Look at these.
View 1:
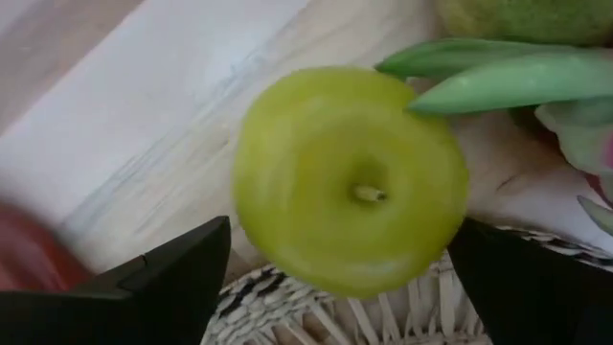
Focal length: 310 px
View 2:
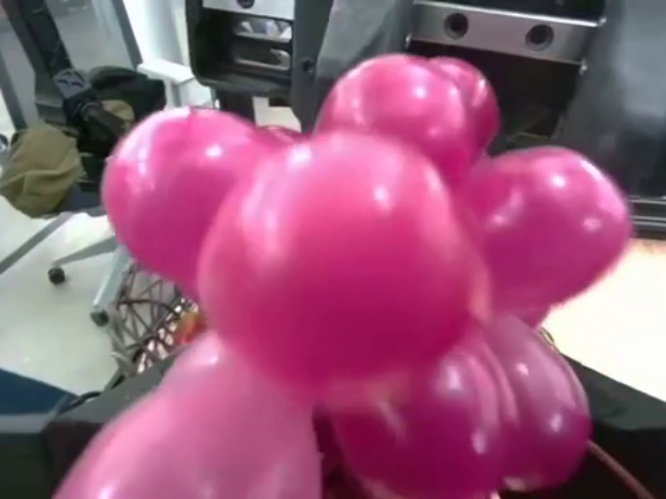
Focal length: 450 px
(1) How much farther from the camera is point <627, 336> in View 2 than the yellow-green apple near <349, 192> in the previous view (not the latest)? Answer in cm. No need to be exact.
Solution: 36 cm
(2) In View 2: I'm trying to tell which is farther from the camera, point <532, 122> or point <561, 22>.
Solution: point <532, 122>
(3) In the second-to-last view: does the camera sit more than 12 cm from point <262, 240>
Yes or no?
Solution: no
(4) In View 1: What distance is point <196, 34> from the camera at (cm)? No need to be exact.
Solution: about 13 cm
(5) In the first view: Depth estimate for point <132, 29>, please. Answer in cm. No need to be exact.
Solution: about 13 cm
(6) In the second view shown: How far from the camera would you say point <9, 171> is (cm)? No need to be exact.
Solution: about 139 cm
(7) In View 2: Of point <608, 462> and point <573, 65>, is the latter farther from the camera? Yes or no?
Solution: yes
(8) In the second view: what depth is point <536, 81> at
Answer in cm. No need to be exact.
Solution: about 12 cm
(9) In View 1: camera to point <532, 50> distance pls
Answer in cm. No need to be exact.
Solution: about 8 cm
